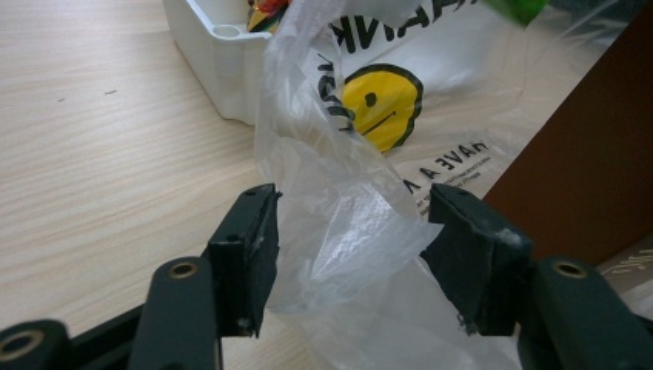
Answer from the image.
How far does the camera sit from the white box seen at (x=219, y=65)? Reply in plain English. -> The white box seen at (x=219, y=65) has a depth from the camera of 20.6 cm.
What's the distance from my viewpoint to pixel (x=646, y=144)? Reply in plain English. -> The distance between the camera and pixel (x=646, y=144) comes out to 9.5 cm.
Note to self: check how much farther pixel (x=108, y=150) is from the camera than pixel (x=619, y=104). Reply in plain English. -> Pixel (x=108, y=150) sits deeper in the scene than pixel (x=619, y=104), by 12.7 cm.
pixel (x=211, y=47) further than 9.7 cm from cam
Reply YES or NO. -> YES.
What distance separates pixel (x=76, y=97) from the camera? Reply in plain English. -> The estimated depth of pixel (x=76, y=97) from the camera is 25.4 cm.
